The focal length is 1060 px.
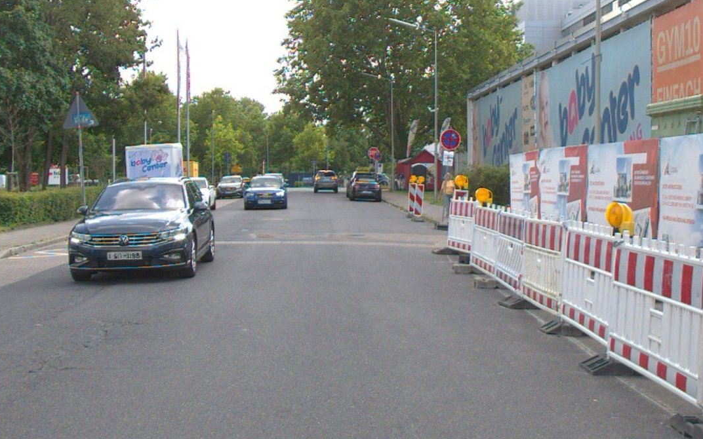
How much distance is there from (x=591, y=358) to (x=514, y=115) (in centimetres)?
5283

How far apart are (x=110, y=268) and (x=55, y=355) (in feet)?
20.6

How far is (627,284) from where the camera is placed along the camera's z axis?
8541 millimetres

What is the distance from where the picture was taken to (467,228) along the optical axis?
20.4 metres

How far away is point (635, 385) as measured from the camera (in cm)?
816

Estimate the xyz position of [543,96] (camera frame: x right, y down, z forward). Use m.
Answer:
(9.67, -5.89, 53.13)

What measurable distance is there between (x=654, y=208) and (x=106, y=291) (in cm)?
739

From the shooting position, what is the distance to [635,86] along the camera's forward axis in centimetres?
3796

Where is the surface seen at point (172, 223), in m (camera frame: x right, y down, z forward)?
(-2.66, 0.05, 15.79)

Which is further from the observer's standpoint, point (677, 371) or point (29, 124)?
point (29, 124)

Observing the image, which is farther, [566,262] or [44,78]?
[44,78]

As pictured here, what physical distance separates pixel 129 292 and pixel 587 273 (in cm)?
660

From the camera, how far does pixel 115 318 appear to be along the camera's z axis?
1166 cm

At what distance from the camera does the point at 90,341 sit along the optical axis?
10.1 metres

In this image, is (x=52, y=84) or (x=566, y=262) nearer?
(x=566, y=262)

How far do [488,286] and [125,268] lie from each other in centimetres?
530

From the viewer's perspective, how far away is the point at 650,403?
7.62 m

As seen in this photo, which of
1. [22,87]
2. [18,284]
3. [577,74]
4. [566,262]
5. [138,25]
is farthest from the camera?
[138,25]

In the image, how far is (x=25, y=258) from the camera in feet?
72.0

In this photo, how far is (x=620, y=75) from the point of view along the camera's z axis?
39.6 meters

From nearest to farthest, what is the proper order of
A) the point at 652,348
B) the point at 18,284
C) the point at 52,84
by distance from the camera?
the point at 652,348 → the point at 18,284 → the point at 52,84

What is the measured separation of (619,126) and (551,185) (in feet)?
70.5

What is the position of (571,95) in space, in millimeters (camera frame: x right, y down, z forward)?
(9881, -5295, 47340)
